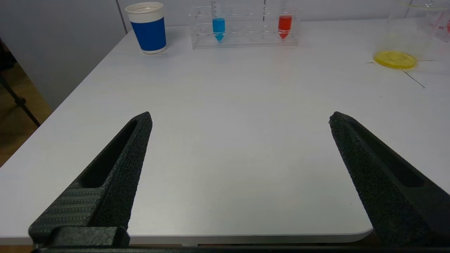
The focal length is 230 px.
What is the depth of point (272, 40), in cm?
53.0
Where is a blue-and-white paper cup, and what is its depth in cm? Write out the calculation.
Location: (146, 15)
Endpoints: (133, 29), (164, 26)
Span in the image = √((164 − 133)² + (29 − 26)²) = 31 px
Physical span ≈ 6.5 cm
Distance = focal length × physical span ÷ span in the image = 230 × 6.5 ÷ 31 = 48.2 cm
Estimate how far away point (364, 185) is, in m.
0.091
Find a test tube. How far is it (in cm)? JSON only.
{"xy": [218, 20], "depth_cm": 50.2}
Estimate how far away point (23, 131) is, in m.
1.675
